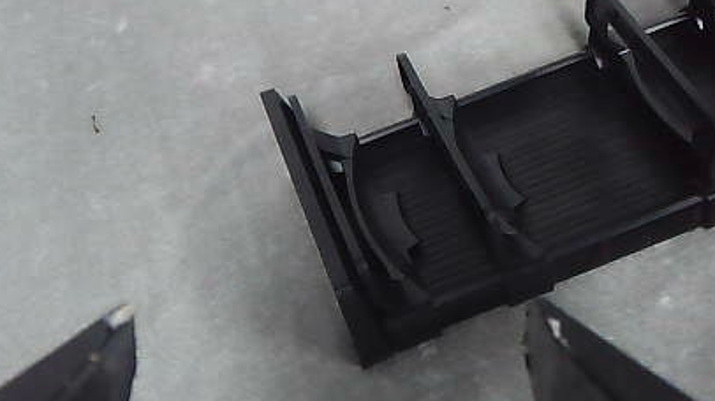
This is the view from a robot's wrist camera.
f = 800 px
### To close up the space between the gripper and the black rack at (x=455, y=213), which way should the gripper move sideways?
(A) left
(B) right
B

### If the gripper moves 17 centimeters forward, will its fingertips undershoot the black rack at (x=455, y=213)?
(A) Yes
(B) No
A

